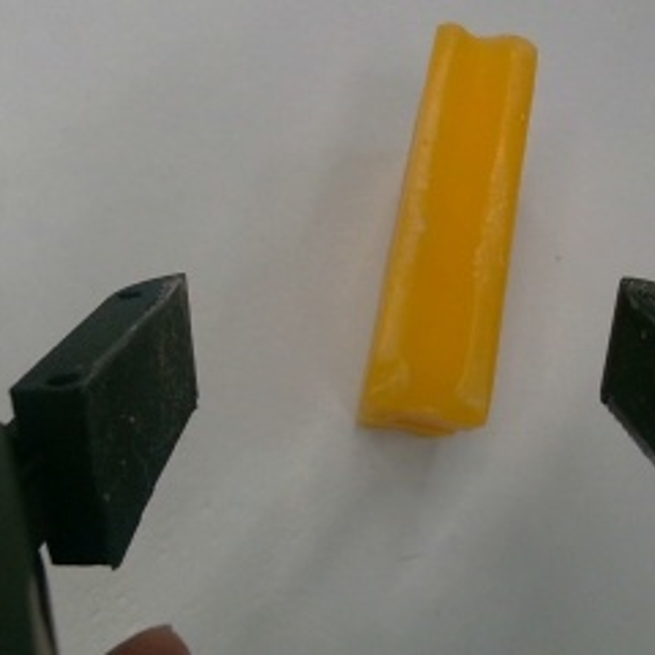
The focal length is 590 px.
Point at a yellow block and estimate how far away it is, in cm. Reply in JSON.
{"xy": [429, 383], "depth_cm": 13.5}
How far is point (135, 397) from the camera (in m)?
0.084
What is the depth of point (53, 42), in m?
0.235
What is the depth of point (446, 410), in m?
0.136
